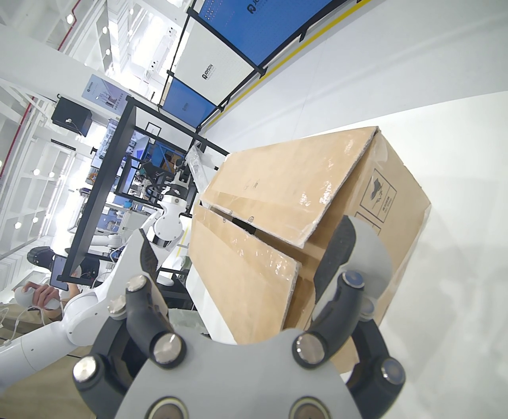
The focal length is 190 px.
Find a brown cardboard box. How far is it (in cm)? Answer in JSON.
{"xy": [295, 189], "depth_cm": 18.3}
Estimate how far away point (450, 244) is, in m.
0.213
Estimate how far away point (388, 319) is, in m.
0.240
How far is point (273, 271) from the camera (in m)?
0.161
